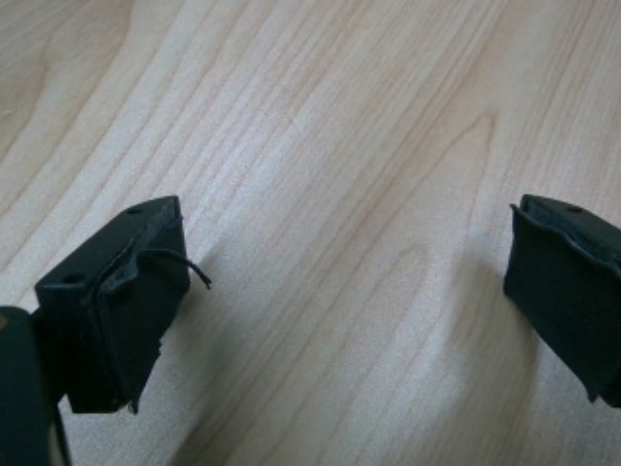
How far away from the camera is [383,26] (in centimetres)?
13.7

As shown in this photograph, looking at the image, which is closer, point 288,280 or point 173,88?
point 288,280

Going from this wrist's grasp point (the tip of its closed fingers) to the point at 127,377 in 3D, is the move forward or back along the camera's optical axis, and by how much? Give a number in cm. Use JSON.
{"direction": "back", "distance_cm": 3.9}

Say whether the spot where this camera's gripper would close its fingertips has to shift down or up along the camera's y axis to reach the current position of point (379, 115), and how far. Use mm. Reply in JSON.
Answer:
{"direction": "up", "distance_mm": 30}

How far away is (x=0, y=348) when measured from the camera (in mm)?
57

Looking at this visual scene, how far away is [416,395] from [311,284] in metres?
0.034

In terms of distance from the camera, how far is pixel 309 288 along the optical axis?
0.101m

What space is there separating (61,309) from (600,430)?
105 mm

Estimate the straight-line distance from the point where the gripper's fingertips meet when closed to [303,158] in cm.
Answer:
2.0

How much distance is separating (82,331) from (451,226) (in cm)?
8.4

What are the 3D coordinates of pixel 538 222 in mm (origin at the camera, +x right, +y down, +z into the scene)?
(46, -2, 84)

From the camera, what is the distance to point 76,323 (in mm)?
62

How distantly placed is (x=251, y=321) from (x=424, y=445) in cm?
4.5

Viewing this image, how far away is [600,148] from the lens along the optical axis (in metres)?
0.117

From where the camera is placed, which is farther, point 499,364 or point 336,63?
point 336,63

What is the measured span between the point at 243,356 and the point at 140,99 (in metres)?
0.082

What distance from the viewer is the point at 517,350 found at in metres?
0.094

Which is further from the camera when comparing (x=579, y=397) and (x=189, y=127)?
(x=189, y=127)

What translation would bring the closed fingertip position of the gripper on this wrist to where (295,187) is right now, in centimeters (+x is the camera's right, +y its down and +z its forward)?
(-1.1, -0.8, 0.5)

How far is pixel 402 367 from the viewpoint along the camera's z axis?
93 mm

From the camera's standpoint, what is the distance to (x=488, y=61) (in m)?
0.131

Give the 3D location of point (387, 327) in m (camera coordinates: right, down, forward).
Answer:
(0.018, 0.022, 0.097)

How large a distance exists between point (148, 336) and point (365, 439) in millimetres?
48

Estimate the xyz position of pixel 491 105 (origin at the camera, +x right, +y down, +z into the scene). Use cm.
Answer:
(5.4, -3.8, 12.3)

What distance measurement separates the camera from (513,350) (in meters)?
0.094
